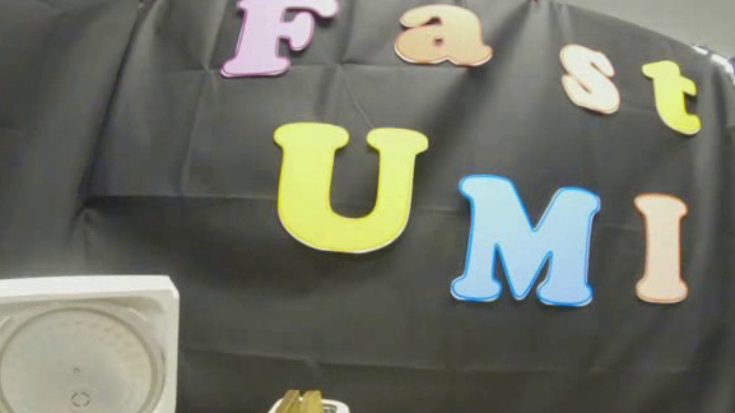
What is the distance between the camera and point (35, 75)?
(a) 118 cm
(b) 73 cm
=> (b)
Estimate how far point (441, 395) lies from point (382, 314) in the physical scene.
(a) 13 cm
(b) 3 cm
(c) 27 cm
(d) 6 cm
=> (c)
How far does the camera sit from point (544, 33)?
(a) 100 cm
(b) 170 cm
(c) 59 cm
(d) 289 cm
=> (a)
